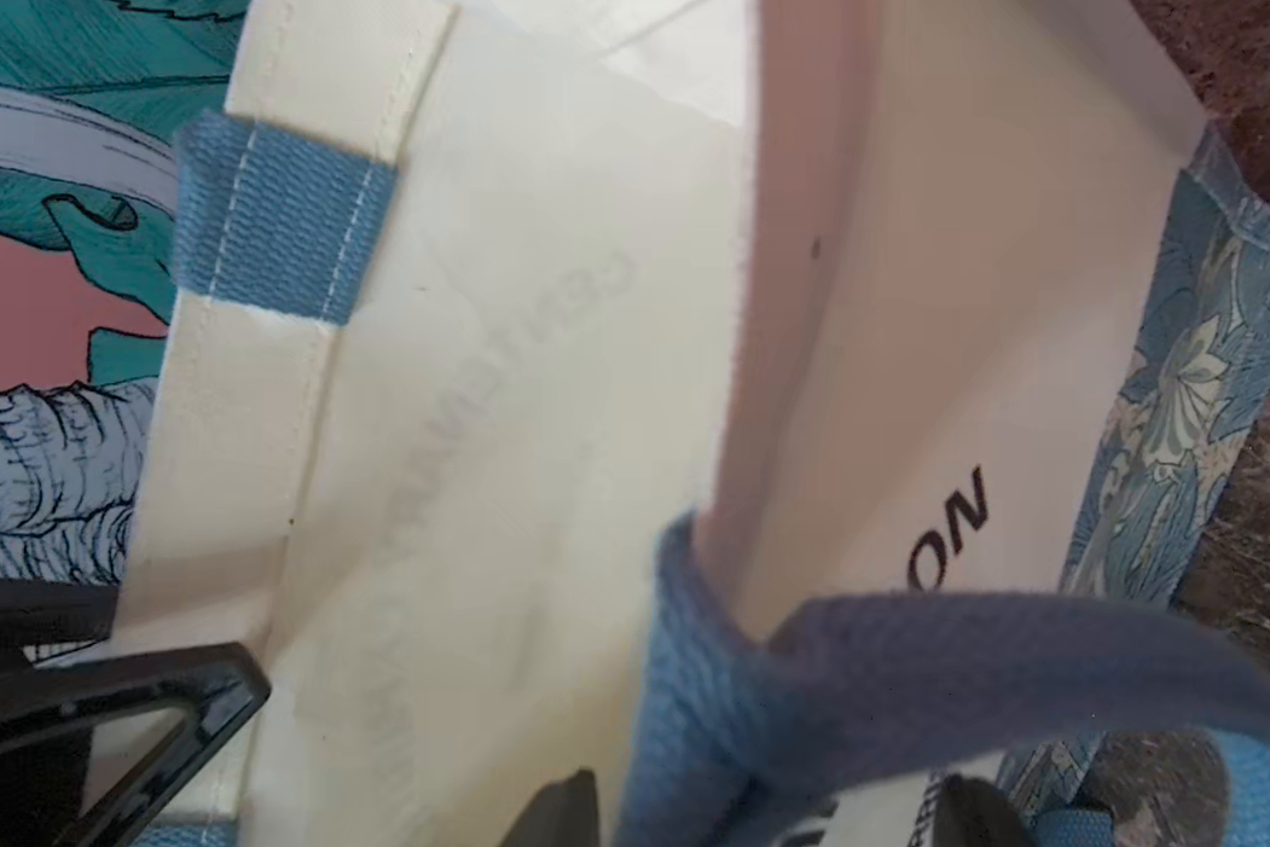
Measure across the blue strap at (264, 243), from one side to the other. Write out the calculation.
Physical span ≈ 3.7 cm
Edges: (249, 304), (293, 135)
Span in the image = √((293 − 249)² + (304 − 135)²) = 175 px
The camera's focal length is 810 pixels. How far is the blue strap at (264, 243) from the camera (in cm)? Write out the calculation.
Depth = focal length × physical span / span in the image = 810 × 3.7 / 175 = 17.1 cm
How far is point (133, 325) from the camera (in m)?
0.505
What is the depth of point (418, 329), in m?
0.209
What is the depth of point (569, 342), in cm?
20.6
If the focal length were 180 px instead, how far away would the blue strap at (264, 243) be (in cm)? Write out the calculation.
Depth = focal length × physical span / span in the image = 180 × 3.7 / 175 = 3.8 cm
